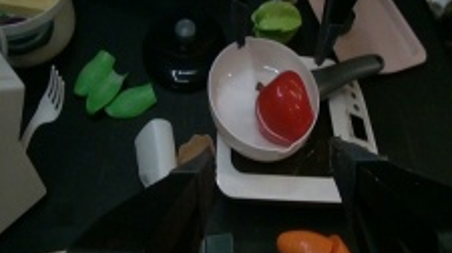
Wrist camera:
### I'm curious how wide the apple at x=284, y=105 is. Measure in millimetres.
~53 millimetres

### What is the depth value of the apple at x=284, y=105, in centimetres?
~29.2 centimetres

